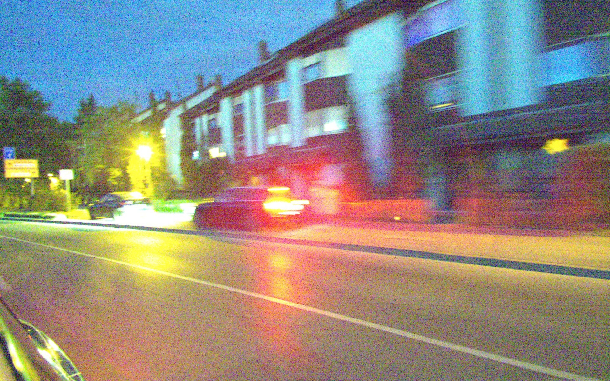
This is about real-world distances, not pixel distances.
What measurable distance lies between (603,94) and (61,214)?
2714 centimetres

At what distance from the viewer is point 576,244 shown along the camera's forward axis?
21.1 feet

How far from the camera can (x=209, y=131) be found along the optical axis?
27.7m

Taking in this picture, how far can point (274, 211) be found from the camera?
985 cm

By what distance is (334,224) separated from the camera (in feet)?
36.7

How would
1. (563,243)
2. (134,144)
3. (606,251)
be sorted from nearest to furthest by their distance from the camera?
1. (606,251)
2. (563,243)
3. (134,144)

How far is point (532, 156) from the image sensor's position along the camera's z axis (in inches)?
396

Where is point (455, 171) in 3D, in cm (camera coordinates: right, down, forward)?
(573, -64, 1170)

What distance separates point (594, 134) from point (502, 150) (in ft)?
7.00

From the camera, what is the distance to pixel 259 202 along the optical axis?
400 inches

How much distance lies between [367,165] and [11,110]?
1338 inches

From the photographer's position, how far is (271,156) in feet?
64.8

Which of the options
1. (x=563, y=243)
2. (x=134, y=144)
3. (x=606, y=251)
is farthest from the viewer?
(x=134, y=144)

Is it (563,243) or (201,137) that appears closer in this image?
(563,243)

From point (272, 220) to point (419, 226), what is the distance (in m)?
4.46

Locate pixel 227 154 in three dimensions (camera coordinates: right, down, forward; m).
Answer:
(-5.62, -2.58, 24.26)

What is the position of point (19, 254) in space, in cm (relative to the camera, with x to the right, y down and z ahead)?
(-766, 171, 864)

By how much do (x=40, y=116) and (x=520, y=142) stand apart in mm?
36357

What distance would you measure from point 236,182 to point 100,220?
27.4ft

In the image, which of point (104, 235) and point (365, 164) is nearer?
point (365, 164)

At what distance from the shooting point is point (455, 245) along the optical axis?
696 centimetres

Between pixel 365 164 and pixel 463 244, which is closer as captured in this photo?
pixel 463 244

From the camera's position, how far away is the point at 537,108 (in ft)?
30.7
